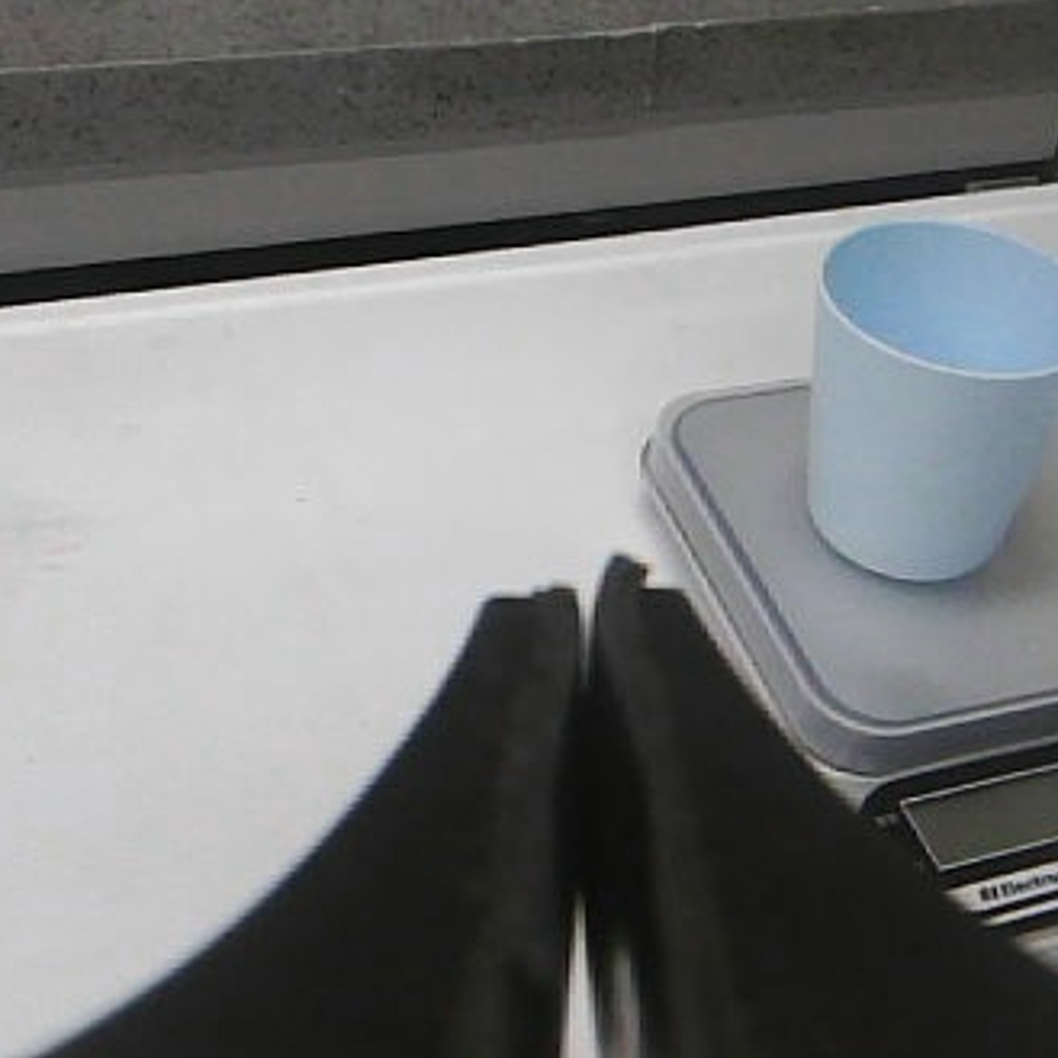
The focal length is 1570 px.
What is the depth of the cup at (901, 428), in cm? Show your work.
Real size ≈ 10.0 cm
Edges: (844, 553), (993, 233)
Size in the image = √((993 - 844)² + (553 - 233)²) = 353 px
Distance from the camera = focal length × real size / size in the image = 1570 × 10.0 / 353 = 44.5 cm
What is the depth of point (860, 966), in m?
0.068
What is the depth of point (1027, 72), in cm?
68.4
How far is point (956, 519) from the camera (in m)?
0.430
